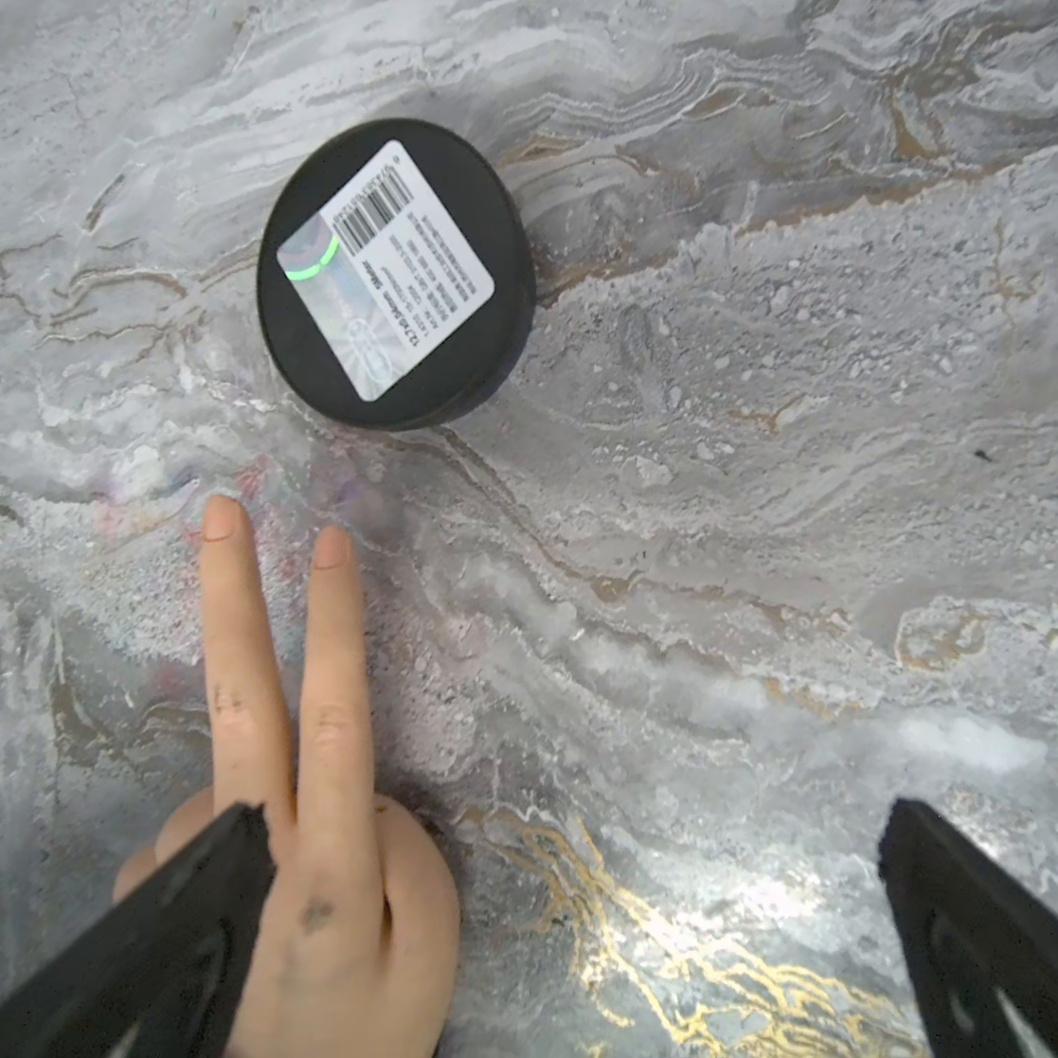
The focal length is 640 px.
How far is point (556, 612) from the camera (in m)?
0.19
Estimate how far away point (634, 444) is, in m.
0.19
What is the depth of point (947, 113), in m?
0.17
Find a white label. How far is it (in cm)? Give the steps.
Location: (385, 269)
Edge pixels: (330, 199), (434, 347)
Apparent span = √((434 − 330)² + (347 − 199)²) = 181 px
Actual span ≈ 5.4 cm
Distance from the camera = focal length × actual span ÷ apparent span = 640 × 5.4 ÷ 181 = 19.1 cm
